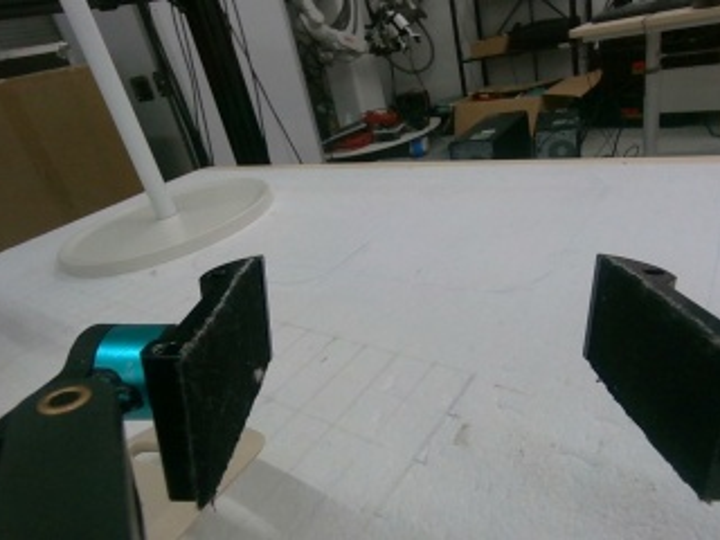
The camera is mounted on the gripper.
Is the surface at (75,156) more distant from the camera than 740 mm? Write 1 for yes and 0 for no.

1

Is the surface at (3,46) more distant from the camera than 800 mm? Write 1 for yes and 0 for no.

1

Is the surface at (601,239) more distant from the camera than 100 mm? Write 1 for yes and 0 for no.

1

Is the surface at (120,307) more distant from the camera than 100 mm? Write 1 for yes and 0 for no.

1

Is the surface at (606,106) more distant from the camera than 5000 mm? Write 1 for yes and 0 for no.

0

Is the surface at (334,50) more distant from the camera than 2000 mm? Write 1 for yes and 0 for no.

1

